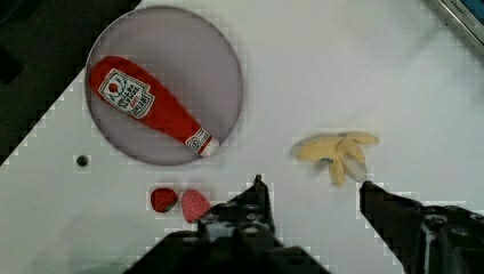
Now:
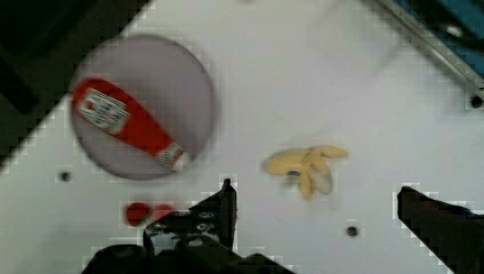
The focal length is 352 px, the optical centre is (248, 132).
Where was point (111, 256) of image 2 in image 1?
on the gripper
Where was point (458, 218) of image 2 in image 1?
on the gripper
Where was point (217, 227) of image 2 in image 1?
on the gripper
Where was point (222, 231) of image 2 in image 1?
on the gripper
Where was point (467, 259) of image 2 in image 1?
on the gripper
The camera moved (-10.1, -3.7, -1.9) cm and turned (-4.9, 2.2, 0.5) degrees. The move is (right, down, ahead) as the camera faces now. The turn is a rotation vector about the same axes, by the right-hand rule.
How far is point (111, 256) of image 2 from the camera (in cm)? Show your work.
In image 1: it moves with the camera, so can't triangulate
Estimated depth ≈ 9.1 cm
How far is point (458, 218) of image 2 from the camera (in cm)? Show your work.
In image 1: it moves with the camera, so can't triangulate
Estimated depth ≈ 13.8 cm
